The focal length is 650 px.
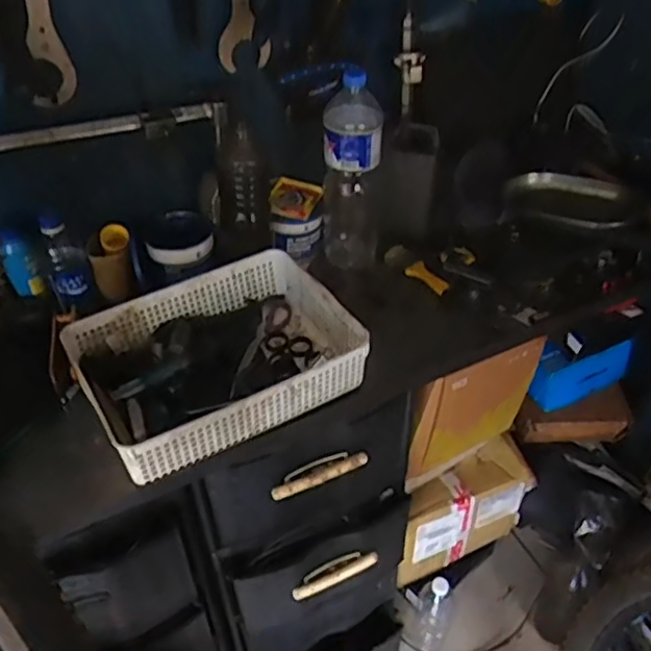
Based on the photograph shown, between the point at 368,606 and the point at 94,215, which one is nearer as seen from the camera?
the point at 94,215

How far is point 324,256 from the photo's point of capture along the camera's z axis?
1.090 meters

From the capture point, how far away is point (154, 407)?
2.659ft

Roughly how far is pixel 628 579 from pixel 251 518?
661 mm

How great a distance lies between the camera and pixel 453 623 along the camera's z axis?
4.532ft

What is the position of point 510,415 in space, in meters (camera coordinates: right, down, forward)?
(0.359, 0.173, 1.251)

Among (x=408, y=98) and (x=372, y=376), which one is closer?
(x=372, y=376)

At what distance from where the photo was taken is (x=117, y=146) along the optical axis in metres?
0.913

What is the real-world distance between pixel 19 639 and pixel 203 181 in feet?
2.134

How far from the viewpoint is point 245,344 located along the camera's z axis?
911 mm

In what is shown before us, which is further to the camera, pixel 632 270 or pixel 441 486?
pixel 441 486

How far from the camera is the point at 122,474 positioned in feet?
2.455

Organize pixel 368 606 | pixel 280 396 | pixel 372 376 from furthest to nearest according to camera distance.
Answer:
pixel 368 606, pixel 372 376, pixel 280 396

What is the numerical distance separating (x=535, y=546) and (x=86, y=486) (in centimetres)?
120.4

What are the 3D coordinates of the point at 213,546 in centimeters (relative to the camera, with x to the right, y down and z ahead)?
(-15.9, 31.3, 91.9)

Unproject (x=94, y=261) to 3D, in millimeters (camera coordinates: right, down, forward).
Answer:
(-335, -92, 943)

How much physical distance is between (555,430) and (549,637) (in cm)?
48.6

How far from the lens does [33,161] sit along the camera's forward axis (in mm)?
856

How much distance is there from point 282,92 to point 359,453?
0.550 meters

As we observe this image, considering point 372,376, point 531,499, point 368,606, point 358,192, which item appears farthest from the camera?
point 531,499

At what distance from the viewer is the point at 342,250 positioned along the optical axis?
3.713ft

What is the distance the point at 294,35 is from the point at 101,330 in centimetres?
49.6

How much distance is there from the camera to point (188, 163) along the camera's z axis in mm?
969
